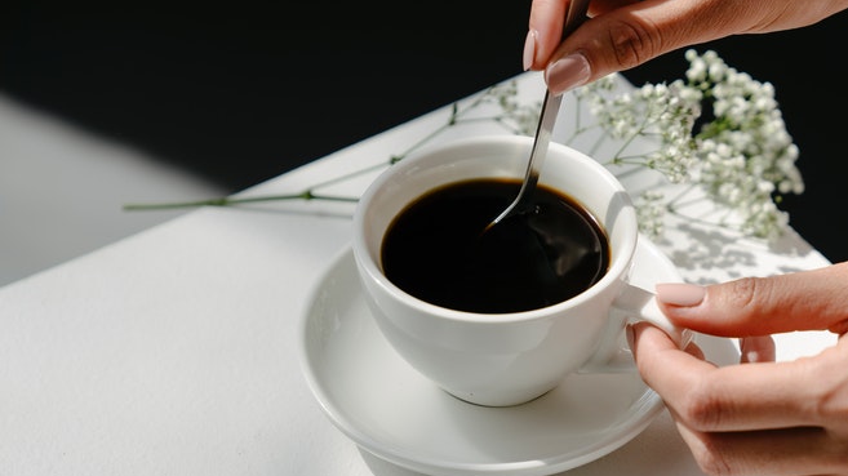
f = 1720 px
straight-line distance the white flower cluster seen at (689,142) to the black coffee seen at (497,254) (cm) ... 12.8
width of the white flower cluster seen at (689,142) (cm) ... 7.9
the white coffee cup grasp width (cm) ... 9.2
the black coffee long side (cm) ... 7.9
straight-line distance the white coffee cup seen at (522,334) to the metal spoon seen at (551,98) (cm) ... 9.3
